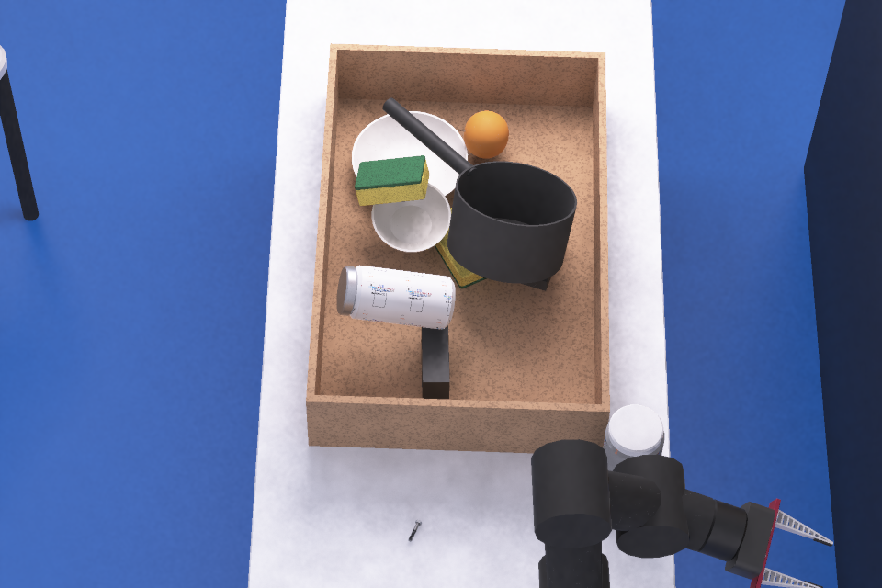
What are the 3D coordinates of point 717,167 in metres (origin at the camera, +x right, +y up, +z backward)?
(0.509, 0.233, -4.370)

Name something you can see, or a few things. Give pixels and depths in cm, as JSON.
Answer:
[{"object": "pot", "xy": [503, 201], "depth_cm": 337.2}, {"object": "block", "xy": [435, 363], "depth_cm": 323.0}]

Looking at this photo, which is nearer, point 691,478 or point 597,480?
point 597,480

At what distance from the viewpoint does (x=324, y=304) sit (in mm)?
3319

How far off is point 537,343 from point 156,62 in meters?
1.439

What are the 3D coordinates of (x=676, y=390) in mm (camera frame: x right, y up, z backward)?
(409, -166, -4112)

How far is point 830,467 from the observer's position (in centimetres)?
401.5

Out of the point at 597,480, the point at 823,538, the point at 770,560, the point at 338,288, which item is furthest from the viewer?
the point at 770,560

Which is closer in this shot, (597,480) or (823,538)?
(597,480)

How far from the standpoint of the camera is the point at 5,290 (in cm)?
419.7

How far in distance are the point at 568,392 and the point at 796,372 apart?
3.201 feet

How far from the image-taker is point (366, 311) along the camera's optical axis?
3191 mm

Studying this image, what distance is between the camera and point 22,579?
3.896 meters

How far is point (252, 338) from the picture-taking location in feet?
13.625

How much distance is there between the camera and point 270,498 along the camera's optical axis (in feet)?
10.413

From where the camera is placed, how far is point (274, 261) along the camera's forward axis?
11.084ft

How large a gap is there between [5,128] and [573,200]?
120.9 centimetres

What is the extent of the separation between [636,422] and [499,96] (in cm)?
65.2
